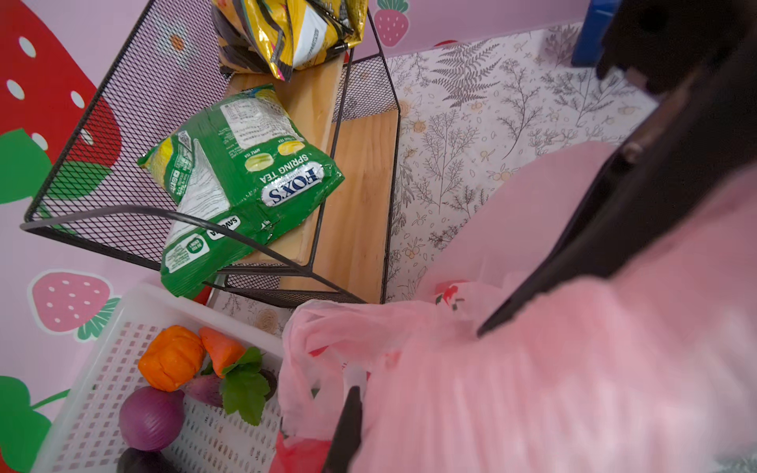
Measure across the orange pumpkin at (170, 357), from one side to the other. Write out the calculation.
Actual size ≈ 6.7 cm
Edges: (153, 341), (192, 377)
Size in pixels = sqrt((192 - 153)^2 + (377 - 341)^2) = 53 px
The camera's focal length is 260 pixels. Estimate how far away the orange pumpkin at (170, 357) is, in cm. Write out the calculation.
Distance = focal length * actual size / size in pixels = 260 * 6.7 / 53 = 32.9 cm
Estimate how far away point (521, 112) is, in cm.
34.5
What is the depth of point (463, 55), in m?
0.416
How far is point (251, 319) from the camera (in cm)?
38.9
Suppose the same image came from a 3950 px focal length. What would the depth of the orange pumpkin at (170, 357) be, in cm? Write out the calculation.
Distance = focal length * actual size / size in pixels = 3950 * 6.7 / 53 = 499.3 cm
